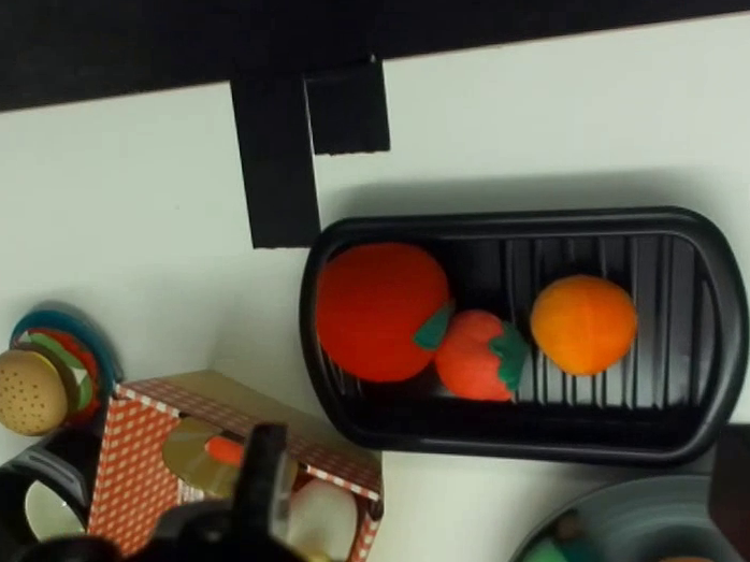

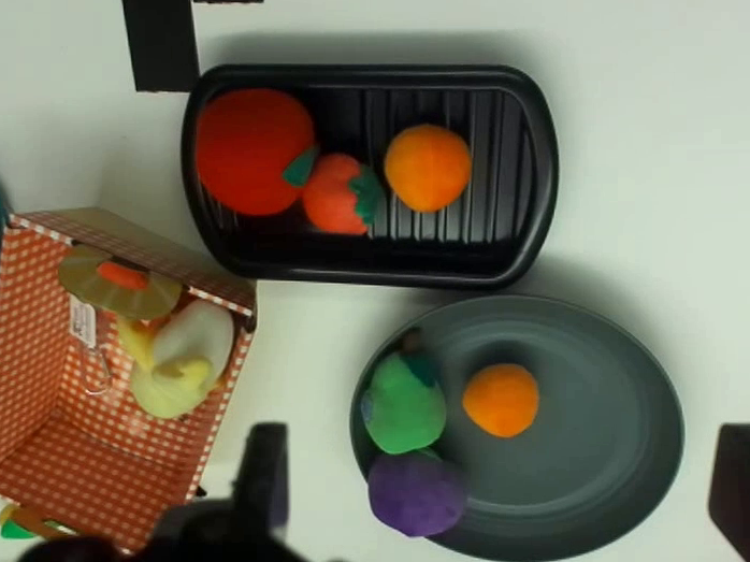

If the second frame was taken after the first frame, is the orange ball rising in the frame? Yes.
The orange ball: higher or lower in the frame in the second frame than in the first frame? Higher.
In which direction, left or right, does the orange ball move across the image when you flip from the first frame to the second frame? Left.
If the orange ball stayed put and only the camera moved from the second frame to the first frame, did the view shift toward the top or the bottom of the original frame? The top.
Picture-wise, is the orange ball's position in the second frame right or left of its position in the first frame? Left.
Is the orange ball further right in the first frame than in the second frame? Yes.
